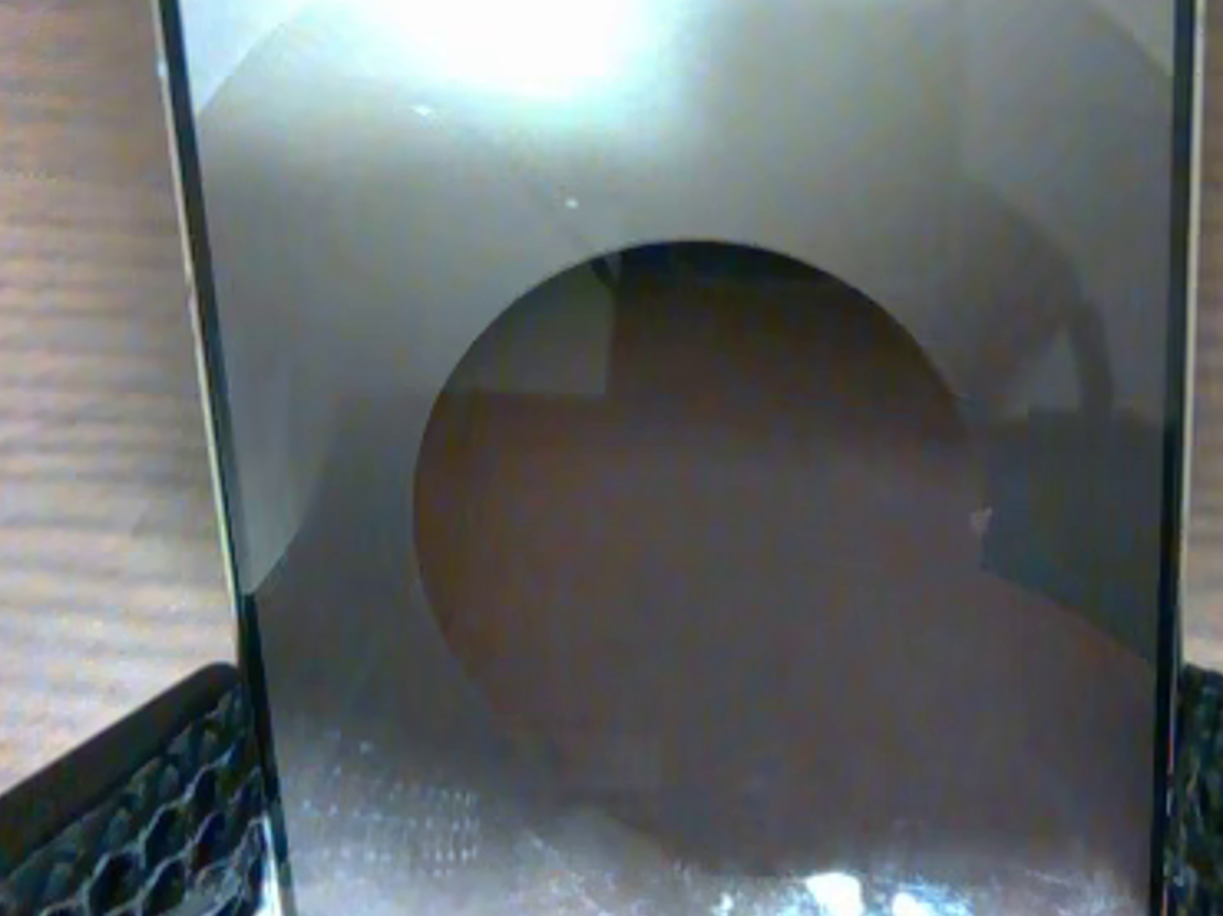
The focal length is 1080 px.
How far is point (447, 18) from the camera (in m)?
0.082
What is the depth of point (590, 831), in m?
0.095
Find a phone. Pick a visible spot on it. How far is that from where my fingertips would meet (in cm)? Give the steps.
Where the fingertips would meet: pixel (708, 736), depth ~ 9.5 cm
Phone: pixel (685, 133), depth ~ 8.4 cm
Ahead = object depth - fingertip depth = 8.4 - 9.5 = -1.1 cm
Right of the fingertips ~ -0.2 cm
Down from the fingertips ~ -5.1 cm
Straight-line distance = sqrt(ahead**2 + right**2 + down**2) = sqrt((-1.1)**2 + (-0.2)**2 + (-5.1)**2) = 5.2 cm
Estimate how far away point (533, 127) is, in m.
0.084
